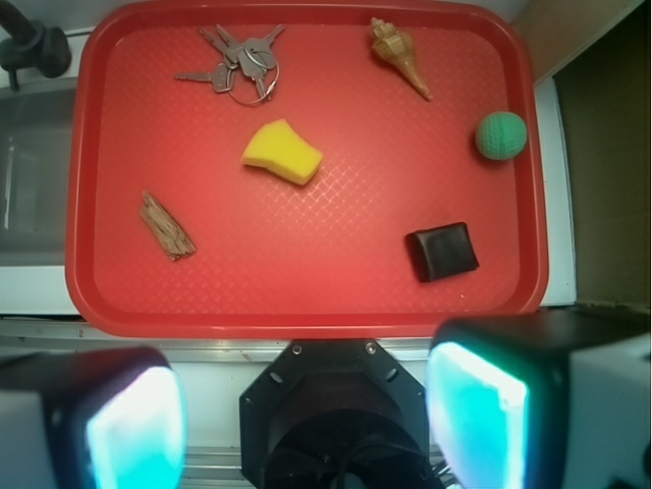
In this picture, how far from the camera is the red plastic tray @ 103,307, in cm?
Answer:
28.0 cm.
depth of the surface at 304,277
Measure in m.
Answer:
0.290 m.
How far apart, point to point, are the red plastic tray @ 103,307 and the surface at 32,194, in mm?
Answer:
131 mm.
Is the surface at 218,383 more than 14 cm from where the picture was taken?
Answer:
Yes.
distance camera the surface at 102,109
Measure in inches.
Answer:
11.6 in.
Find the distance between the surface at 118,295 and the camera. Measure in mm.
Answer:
285 mm.
